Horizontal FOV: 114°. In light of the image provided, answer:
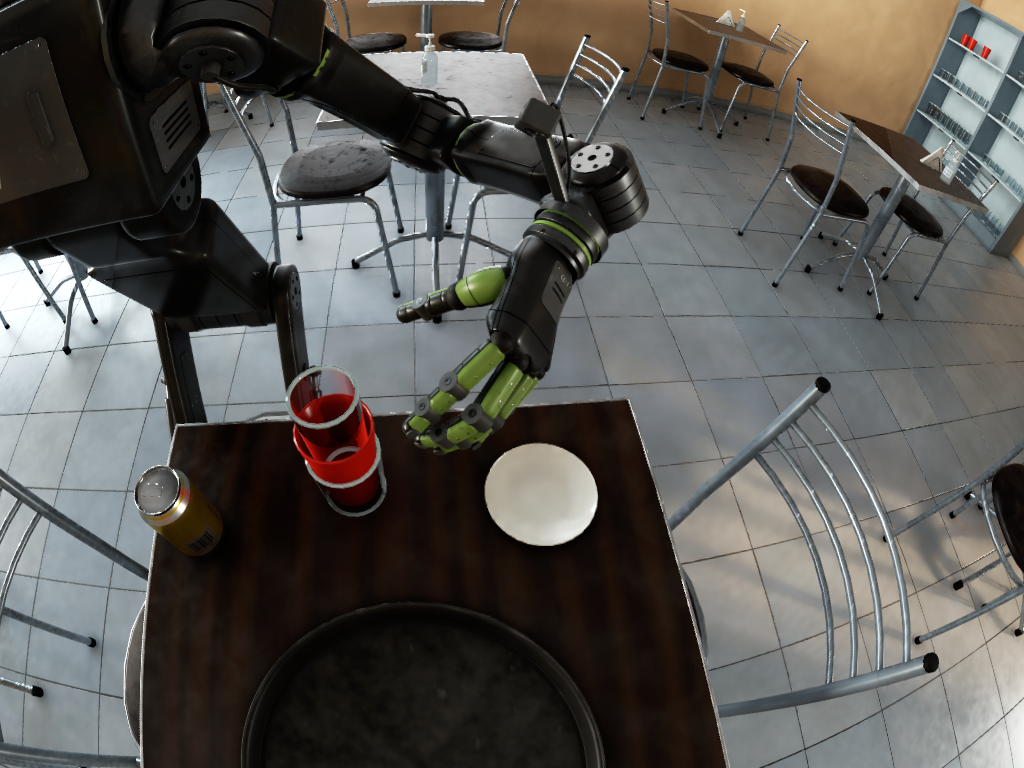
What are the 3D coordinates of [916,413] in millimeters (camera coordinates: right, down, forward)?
(1752, 128, 1746)

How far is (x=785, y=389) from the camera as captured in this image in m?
1.744

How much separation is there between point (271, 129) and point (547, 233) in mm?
3103

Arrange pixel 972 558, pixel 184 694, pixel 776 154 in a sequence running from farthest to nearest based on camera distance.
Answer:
pixel 776 154 → pixel 972 558 → pixel 184 694

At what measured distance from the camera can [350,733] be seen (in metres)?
0.402

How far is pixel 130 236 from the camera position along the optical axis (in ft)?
1.440

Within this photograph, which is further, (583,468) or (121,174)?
(583,468)

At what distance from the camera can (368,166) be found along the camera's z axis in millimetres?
1542

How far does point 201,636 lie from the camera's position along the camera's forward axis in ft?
1.437

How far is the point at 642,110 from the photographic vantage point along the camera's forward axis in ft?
10.603

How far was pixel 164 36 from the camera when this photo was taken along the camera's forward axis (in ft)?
0.848

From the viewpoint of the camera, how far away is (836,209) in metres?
1.796

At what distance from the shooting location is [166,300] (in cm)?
68.6

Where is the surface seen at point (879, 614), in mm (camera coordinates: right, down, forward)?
(451, 283, 475)

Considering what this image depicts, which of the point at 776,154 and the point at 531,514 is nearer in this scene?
the point at 531,514

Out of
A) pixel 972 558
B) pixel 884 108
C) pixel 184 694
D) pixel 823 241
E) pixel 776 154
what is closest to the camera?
pixel 184 694

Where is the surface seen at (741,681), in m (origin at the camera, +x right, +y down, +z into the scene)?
(0.608, 0.789, 1.112)

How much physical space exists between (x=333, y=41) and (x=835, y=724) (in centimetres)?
177.8

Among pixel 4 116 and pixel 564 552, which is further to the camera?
pixel 564 552

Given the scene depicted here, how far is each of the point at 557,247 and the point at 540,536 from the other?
317 mm

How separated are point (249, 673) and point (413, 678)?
0.175 metres

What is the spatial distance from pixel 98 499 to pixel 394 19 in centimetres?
327.3

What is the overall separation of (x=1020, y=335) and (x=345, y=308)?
414.4 cm
